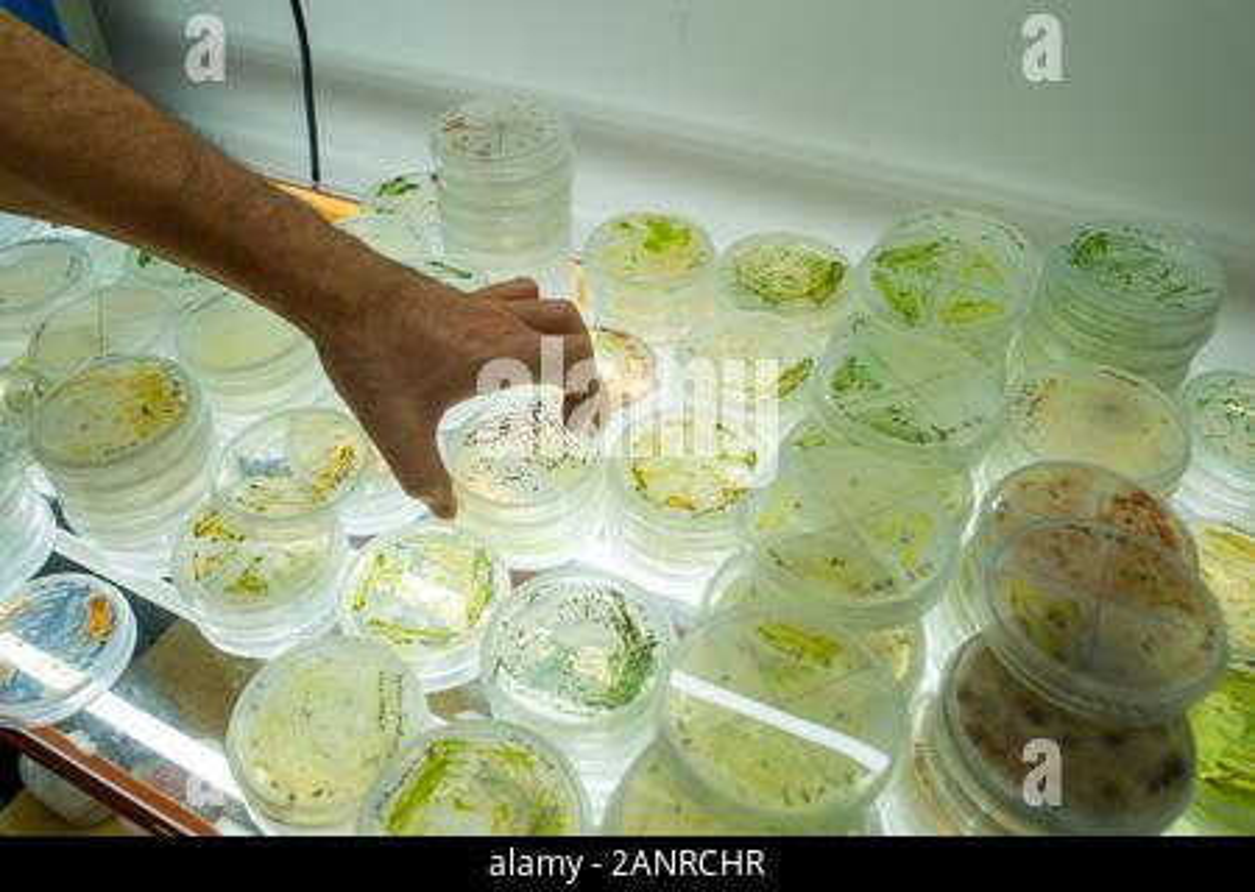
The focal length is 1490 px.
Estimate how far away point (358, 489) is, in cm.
62.7
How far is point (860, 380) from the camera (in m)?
0.604
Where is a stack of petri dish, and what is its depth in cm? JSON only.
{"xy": [1072, 687], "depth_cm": 48.3}
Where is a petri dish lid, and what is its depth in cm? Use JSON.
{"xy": [782, 714], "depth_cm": 51.1}
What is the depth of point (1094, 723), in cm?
49.3
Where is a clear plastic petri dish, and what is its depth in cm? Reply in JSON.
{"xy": [1036, 723], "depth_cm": 49.8}
